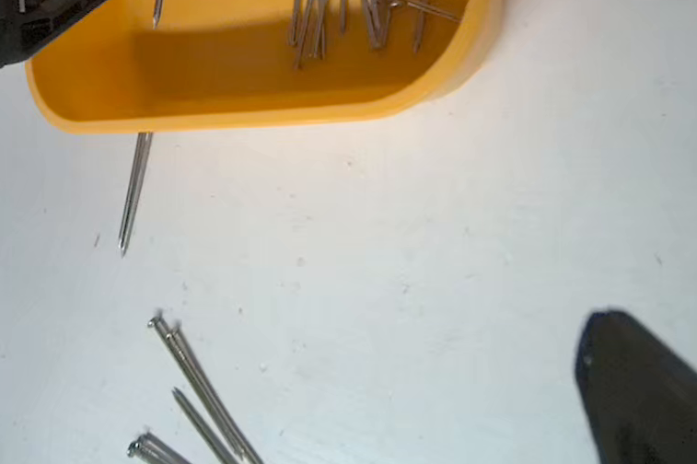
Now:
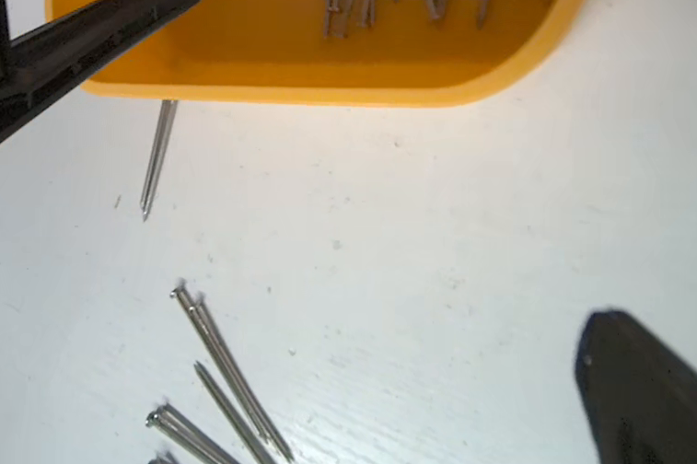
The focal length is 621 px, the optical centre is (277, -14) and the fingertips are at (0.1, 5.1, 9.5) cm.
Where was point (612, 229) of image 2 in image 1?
[538, 224]
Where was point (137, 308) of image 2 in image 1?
[117, 342]
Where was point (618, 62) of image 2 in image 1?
[534, 74]
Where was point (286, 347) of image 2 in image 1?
[257, 364]
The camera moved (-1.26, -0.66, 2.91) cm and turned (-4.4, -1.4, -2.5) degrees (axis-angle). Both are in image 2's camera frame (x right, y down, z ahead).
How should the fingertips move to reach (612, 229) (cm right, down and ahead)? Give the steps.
Match in image 1: (538, 224)
Lens distortion: small
With the camera's turn undone = (538, 224) rotated by (4.4, 1.4, 2.5) degrees = (539, 184)
Disparity in x = 539 − 612 = -73 px
Pixels from centre = 539 − 277 = 262 px
Depth = (focal length × move right − pixels from centre × move ahead) / disparity = (621 × (-1.26) − 262 × 2.91) / (-73) = (-782.46 − 762.42) / (-73) = -1544.88 / (-73) = 21.2 cm
Right of the camera ≈ 11.5 cm
Down from the camera ≈ 7.7 cm
Offset = (right, down, depth) − fingertips = (11.5, 7.7, 21.2) − (0.1, 5.1, 9.5) = (11.4, 2.6, 11.7) cm
Would the fingertips close on that exact spot? no
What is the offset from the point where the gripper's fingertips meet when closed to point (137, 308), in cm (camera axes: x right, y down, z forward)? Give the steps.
Match in image 1: (117, 342)
Lens distortion: small, but non-square pixels can throw off triangulation
Depth ≈ 32.0 cm
Right of the camera ≈ -7.2 cm
Down from the camera ≈ 15.5 cm
Offset = (right, down, depth) − fingertips = (-7.2, 15.5, 32.0) − (0.1, 5.1, 9.5) = (-7.3, 10.4, 22.5) cm
Would the fingertips close on that exact spot? no
